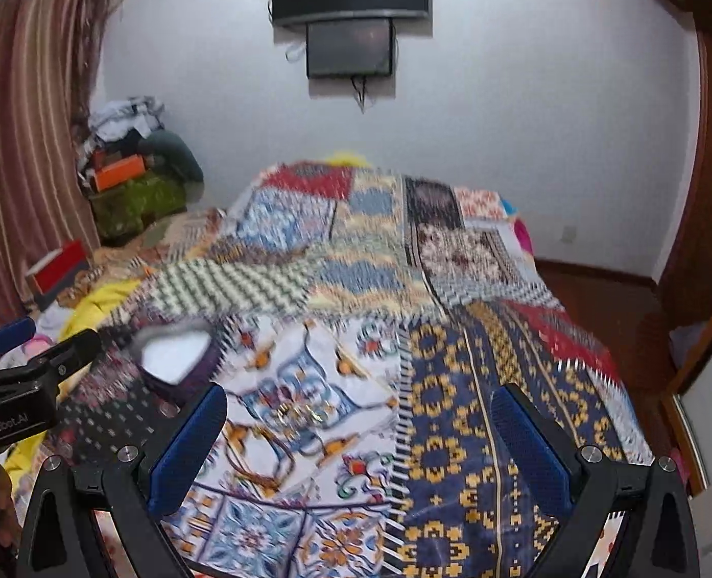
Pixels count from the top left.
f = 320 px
* **pixel (x=153, y=273) depth (from camera):** 48.9 centimeters
* **greater camera distance (pixel (x=430, y=235), pixel (x=381, y=61)):** Pixel (x=381, y=61)
* **estimated depth of pixel (x=618, y=287):** 152.2 centimeters
* **viewer distance to pixel (x=88, y=339):** 12.7 centimeters
* **depth to pixel (x=429, y=196):** 79.0 centimeters
